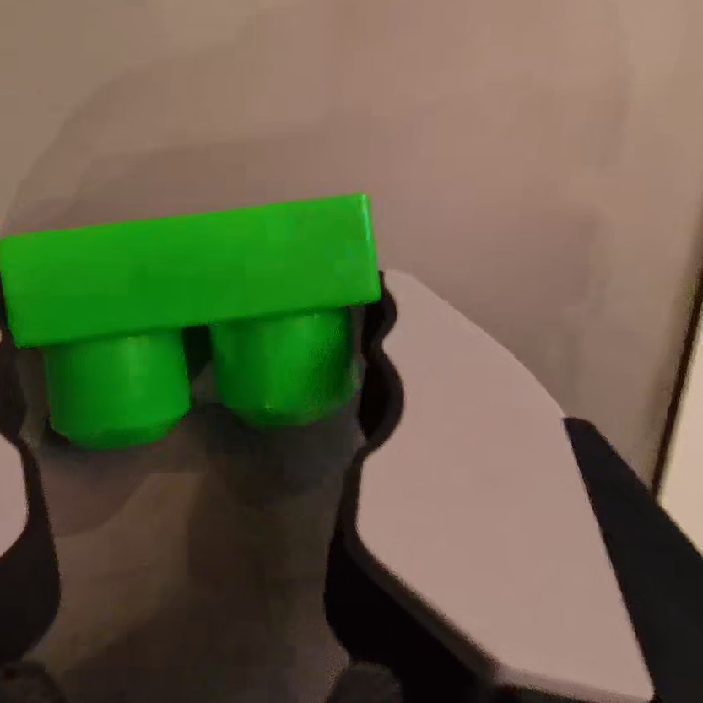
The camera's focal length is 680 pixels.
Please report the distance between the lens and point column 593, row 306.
It's roughly 163 mm from the lens.
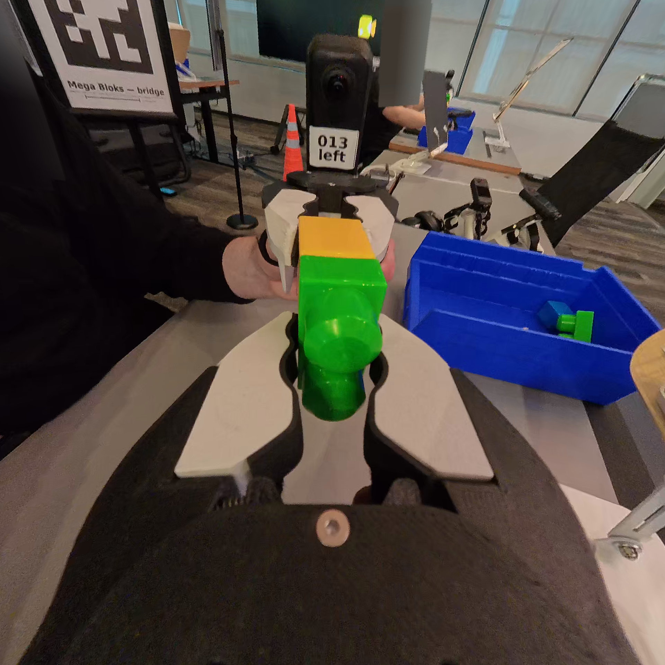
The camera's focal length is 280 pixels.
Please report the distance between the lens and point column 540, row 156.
It's roughly 3963 mm from the lens.
